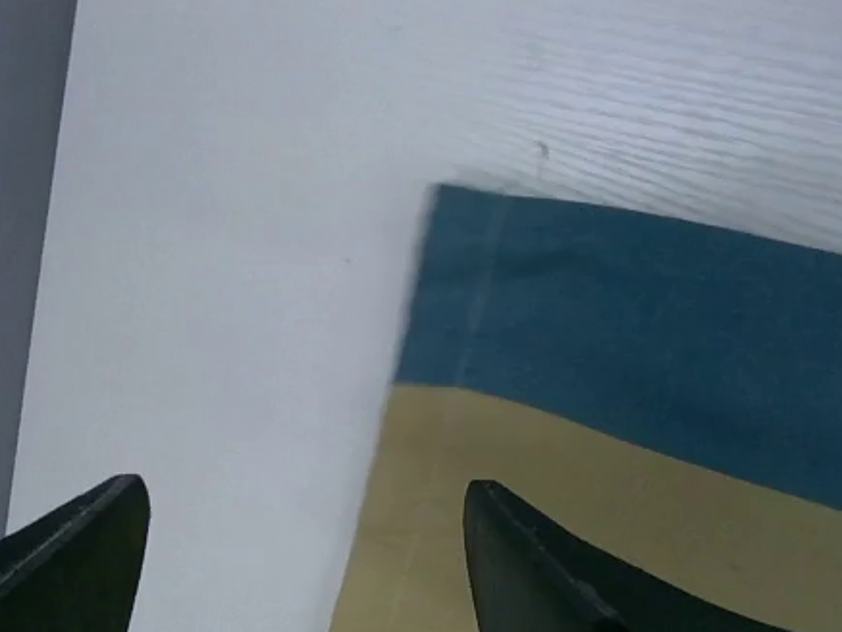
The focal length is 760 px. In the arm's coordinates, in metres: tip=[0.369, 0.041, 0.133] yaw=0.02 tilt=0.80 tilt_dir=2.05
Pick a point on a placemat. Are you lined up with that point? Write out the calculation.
Placemat: at (650, 376)
Spot straight below the gripper: (460, 401)
Offset right in the image ≈ 0.058 m
Offset up in the image ≈ 0.013 m
Image right, in the arm's axes = (cos(yaw), sin(yaw)) = (cos(0.02), sin(0.02)) = (1.000, 0.020)
Image up, in the arm's axes = (-sin(yaw), cos(yaw)) = (-0.020, 1.000)
Move = offset right × image right + offset up × image up = 0.058 × (1.000, 0.020) + 0.013 × (-0.020, 1.000) = (0.058, 0.014) m
Goal = tip + move = (0.369, 0.041) + (0.058, 0.014) = (0.427, 0.055) m
Distance to move = √(0.058² + 0.014²) = 0.060 m
Lined up (within 0.02 m)? 0.060 ≥ 0.02, so no
